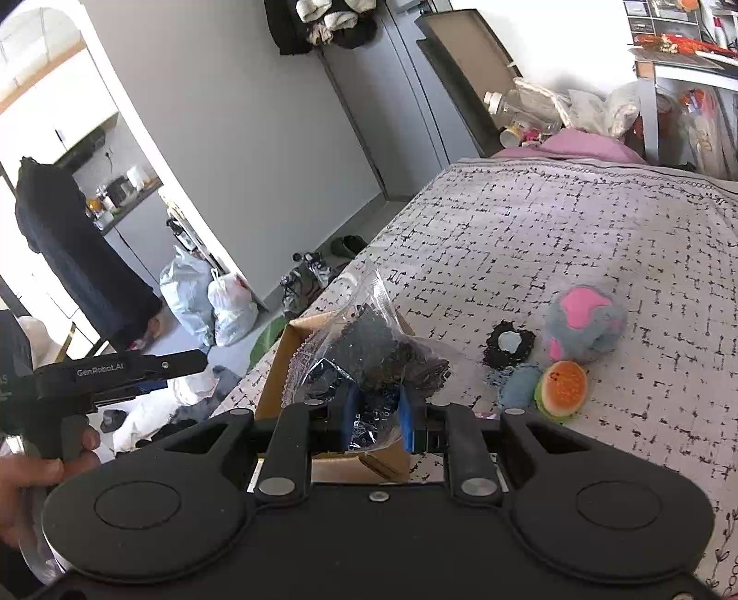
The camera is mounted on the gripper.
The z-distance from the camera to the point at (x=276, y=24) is 3.5ft.
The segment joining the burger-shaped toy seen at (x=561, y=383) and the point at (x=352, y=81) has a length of 5.5ft.
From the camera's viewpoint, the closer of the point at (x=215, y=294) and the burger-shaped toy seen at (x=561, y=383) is the burger-shaped toy seen at (x=561, y=383).
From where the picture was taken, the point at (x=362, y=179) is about 5.9ft away.
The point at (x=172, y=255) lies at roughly 7.3ft from the camera.
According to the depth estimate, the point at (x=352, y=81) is 4.7ft from the camera.
